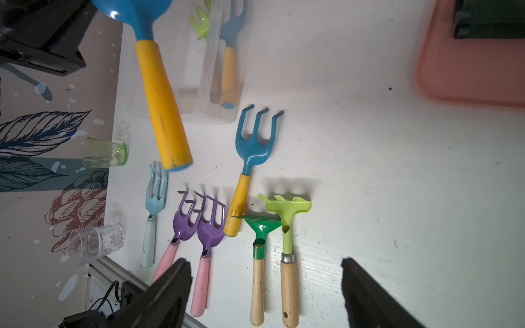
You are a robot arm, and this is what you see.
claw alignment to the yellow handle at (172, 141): 0.068 m to the left, 0.039 m up.
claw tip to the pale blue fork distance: 0.423 m.
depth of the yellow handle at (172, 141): 0.138 m.
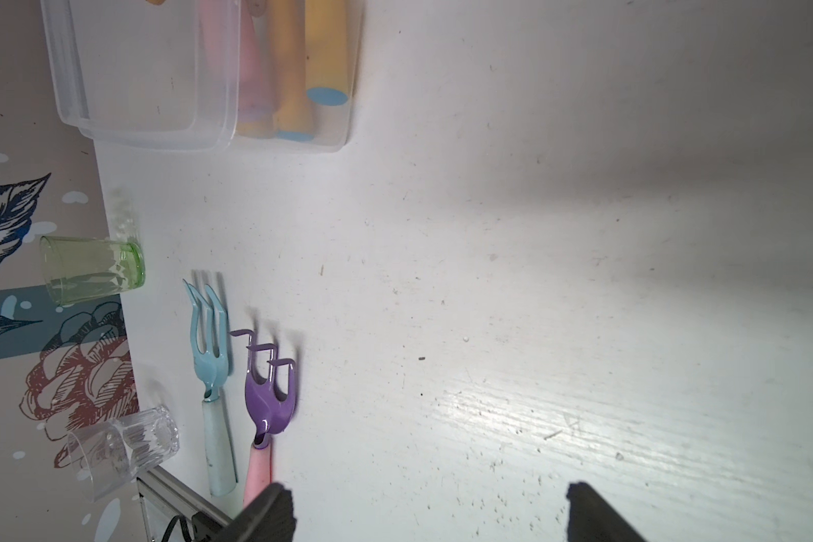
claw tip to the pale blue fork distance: 0.347 m.
